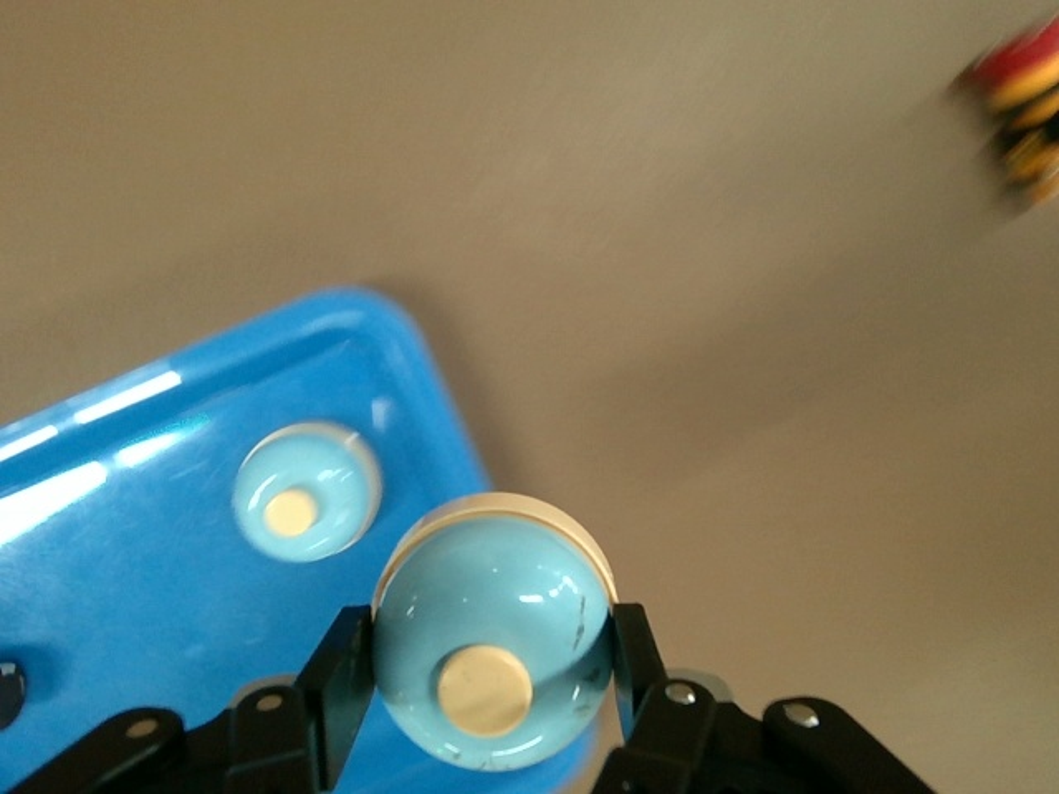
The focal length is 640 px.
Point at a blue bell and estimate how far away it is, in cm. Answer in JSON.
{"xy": [488, 652], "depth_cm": 13.3}
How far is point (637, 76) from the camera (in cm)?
30.1
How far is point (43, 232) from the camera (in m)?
0.28
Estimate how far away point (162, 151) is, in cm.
28.3
